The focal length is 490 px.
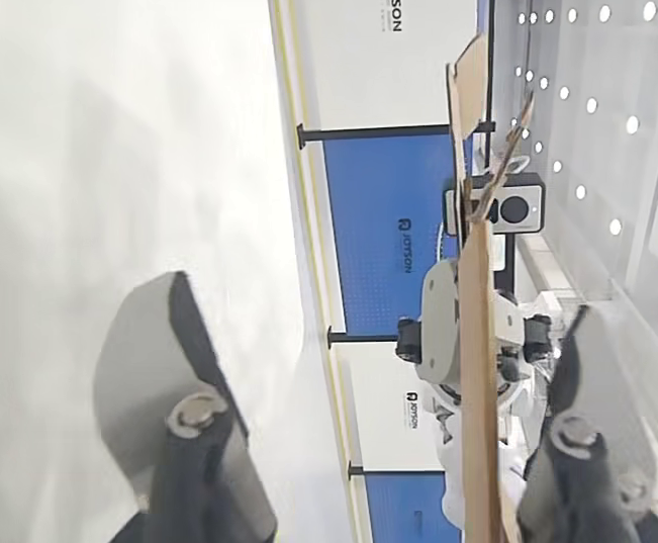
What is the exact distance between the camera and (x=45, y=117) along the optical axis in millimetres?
225

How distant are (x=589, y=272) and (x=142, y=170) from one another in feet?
23.82

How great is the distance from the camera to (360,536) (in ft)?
14.73

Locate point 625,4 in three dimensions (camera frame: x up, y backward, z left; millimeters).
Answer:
(3426, -5839, -3739)

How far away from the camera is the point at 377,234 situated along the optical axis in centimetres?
323.6

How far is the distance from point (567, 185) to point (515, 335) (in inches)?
302.16

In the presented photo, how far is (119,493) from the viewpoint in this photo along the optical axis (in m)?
0.27

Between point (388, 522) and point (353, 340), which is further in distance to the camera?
point (388, 522)

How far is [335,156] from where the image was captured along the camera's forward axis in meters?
3.07

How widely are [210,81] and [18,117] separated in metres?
0.21

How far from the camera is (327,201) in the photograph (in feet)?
10.55

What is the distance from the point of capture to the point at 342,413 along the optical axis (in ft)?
13.02

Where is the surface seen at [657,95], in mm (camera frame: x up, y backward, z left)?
(2111, -5339, -3861)

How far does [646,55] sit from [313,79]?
490.8cm

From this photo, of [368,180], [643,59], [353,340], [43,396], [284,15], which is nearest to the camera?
[43,396]

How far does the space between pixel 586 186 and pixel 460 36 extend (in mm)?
4944

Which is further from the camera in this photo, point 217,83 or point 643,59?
point 643,59

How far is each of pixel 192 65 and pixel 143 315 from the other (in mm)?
308

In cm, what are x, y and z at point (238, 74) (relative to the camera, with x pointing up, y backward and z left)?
(17.3, -45.3, 7.9)

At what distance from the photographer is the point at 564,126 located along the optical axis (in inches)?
272.45

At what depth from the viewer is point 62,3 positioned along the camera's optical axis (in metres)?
0.23

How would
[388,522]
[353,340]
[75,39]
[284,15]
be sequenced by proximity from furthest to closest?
[388,522], [353,340], [284,15], [75,39]

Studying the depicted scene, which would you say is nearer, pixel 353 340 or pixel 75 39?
pixel 75 39
